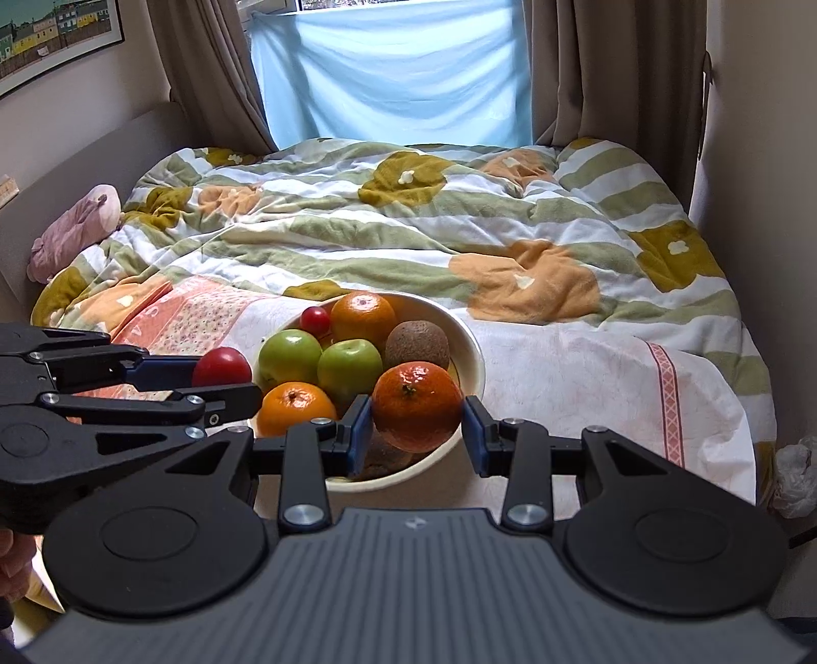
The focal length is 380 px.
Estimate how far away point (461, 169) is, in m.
0.91
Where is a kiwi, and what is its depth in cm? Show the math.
Position in the image: (415, 339)
Endpoints: (386, 343), (448, 345)
Size in pixels = sqrt((448 - 386)^2 + (345 - 343)^2) = 62 px
Real size ≈ 5.0 cm
Depth = focal length * real size / size in pixels = 380 * 5.0 / 62 = 30.6 cm
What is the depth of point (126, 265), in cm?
86.8
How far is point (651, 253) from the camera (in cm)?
69.7
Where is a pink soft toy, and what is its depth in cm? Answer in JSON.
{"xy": [92, 220], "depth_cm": 84.2}
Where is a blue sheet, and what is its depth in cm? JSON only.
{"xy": [407, 72], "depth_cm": 128.7}
